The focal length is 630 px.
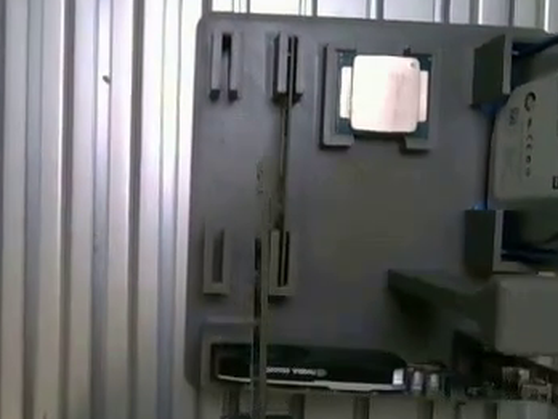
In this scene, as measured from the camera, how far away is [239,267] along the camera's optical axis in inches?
14.54

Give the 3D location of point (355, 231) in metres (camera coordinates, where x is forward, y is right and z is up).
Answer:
(0.380, 0.044, -0.014)

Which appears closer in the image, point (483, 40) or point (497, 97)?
point (497, 97)

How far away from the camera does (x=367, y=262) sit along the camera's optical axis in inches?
15.01

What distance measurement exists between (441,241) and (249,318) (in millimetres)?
124

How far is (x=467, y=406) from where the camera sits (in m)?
0.389

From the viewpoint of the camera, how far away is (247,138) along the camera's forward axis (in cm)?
37.2

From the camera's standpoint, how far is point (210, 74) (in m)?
0.370

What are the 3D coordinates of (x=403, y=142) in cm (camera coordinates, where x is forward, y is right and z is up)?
(38.3, 7.2, 3.9)

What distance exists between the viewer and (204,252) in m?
0.363

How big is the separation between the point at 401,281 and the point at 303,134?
4.00 inches

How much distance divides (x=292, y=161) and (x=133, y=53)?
112 mm

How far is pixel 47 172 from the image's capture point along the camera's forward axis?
35.7cm

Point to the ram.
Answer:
[257, 333]

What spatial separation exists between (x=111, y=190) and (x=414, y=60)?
189 mm

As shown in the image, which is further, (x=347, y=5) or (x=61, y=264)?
(x=347, y=5)

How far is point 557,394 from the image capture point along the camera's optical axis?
307 millimetres
